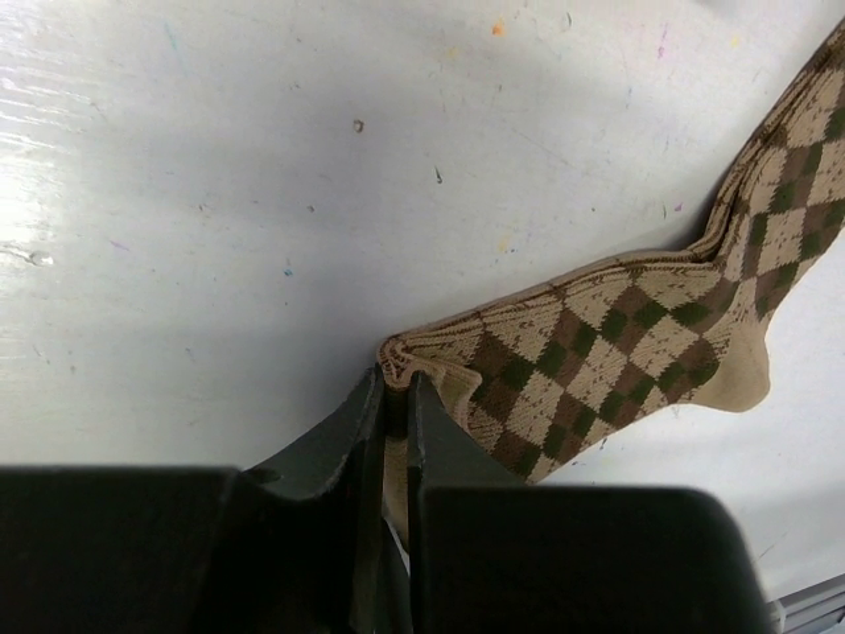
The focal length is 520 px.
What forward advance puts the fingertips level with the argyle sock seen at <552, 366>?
Estimated 0.023 m.
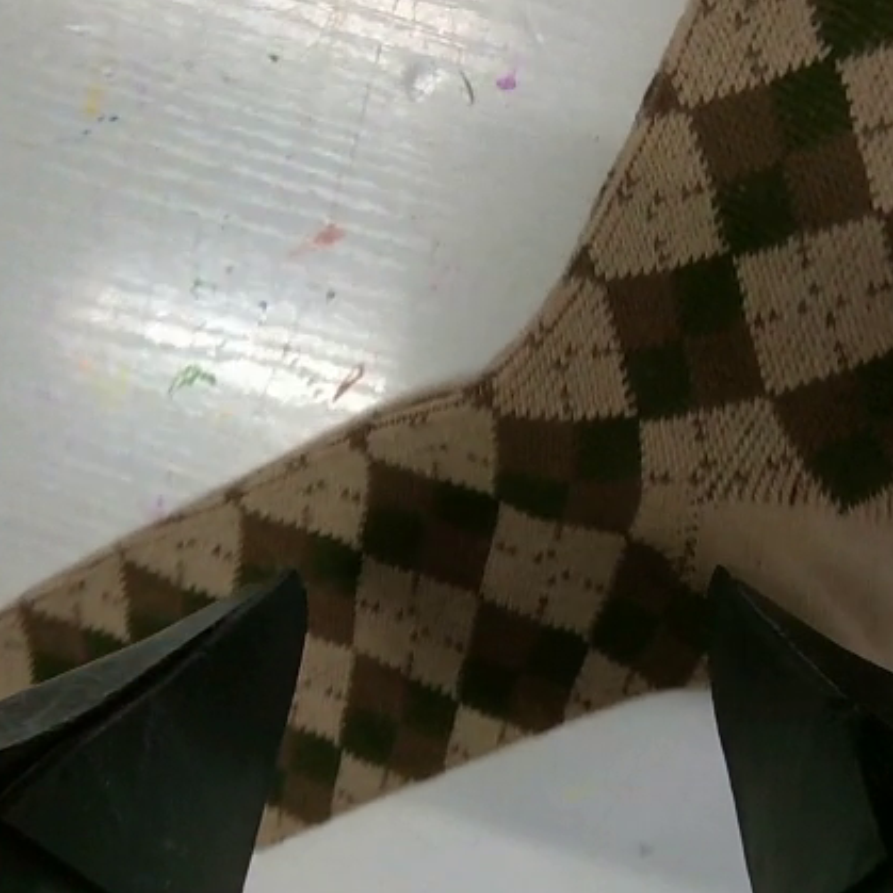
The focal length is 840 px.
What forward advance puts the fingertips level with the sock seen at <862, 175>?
Estimated 0.048 m.
